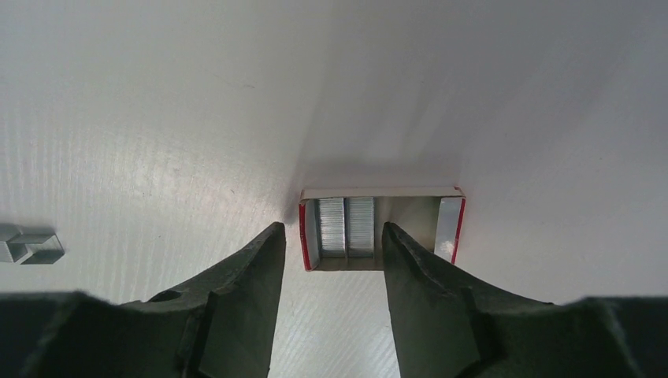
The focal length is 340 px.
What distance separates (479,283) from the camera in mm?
81

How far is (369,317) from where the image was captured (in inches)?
7.14

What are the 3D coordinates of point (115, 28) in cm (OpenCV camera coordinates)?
(-8.1, -5.8, 12.2)

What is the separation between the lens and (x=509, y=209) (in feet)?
0.49

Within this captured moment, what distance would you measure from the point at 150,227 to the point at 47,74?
74mm

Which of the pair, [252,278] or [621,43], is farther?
[621,43]

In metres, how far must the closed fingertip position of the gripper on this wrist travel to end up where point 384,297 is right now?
0.05

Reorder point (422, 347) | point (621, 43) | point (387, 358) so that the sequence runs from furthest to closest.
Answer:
1. point (387, 358)
2. point (621, 43)
3. point (422, 347)

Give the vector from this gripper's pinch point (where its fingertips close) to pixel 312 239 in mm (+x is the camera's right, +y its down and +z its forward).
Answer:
(-9, 5, 2)

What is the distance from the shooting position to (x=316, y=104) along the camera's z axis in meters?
0.13

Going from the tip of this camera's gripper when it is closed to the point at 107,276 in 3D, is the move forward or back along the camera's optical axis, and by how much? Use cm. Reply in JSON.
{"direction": "forward", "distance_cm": 2.5}

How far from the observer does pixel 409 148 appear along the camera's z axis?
13.9 cm

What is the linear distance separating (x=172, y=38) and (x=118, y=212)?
85 mm

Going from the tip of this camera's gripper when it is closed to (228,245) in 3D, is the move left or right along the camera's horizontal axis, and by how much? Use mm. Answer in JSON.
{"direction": "left", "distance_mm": 51}

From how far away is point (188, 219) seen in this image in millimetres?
157

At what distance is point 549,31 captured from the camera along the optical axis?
0.12 meters

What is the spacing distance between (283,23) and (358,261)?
4.15 inches

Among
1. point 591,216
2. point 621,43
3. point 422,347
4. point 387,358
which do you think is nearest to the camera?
point 422,347

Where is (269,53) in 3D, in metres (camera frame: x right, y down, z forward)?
(-0.025, -0.050, 0.124)

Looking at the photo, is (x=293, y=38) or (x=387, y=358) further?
(x=387, y=358)

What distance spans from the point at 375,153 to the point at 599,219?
10.7 cm

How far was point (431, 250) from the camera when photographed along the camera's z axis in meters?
0.15

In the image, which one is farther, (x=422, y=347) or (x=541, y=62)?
(x=541, y=62)

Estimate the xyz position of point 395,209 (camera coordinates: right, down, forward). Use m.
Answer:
(0.026, 0.009, 0.149)

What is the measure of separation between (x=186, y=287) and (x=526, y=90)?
0.13 meters

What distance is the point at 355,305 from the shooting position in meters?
0.18

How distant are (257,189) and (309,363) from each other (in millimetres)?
116
